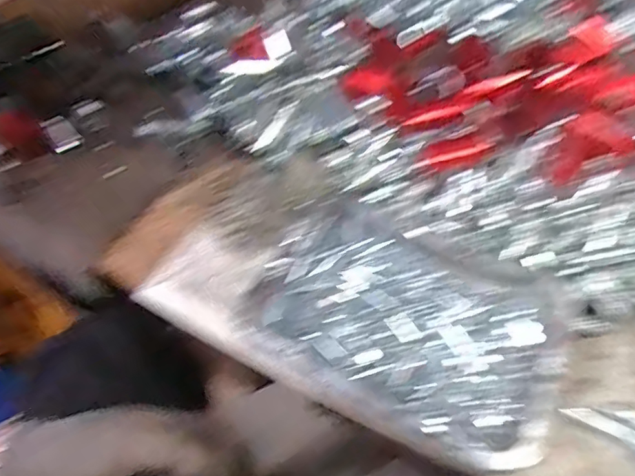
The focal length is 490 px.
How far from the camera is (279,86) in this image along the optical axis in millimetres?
564

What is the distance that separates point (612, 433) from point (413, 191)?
267 millimetres

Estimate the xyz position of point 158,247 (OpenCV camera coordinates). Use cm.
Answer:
(-15.7, 0.9, 48.6)

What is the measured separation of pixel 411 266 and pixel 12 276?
68.6cm

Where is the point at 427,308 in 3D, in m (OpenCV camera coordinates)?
(0.100, 0.064, 0.437)

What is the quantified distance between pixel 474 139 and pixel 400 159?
0.077 meters

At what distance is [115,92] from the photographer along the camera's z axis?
0.572 meters

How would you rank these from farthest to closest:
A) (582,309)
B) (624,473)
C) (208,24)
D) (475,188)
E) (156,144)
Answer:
(208,24) > (156,144) > (475,188) > (582,309) > (624,473)

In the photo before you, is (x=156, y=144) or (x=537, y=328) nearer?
(x=537, y=328)

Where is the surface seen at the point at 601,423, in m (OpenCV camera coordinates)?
(0.224, 0.146, 0.378)

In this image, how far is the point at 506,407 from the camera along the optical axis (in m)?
0.380

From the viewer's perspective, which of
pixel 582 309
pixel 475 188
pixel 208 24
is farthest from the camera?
pixel 208 24

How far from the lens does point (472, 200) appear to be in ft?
1.562

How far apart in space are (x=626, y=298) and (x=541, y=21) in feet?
1.644

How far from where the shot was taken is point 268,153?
0.549m

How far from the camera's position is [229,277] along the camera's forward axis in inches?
17.94

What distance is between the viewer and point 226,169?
0.533m

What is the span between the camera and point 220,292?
1.457ft

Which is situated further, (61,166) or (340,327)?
(61,166)

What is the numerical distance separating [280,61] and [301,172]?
0.134 metres

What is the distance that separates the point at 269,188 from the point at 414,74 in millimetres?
211

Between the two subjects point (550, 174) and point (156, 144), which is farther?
point (156, 144)

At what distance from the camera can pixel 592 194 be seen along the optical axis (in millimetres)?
449
